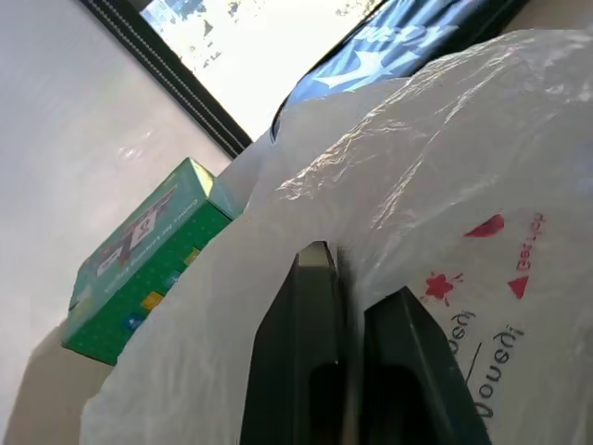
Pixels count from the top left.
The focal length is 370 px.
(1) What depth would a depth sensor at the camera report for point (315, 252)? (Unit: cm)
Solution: 7.2 centimeters
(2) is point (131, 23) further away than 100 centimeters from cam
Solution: no
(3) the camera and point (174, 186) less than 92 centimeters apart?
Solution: yes
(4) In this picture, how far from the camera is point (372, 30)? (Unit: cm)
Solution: 48.6 centimeters
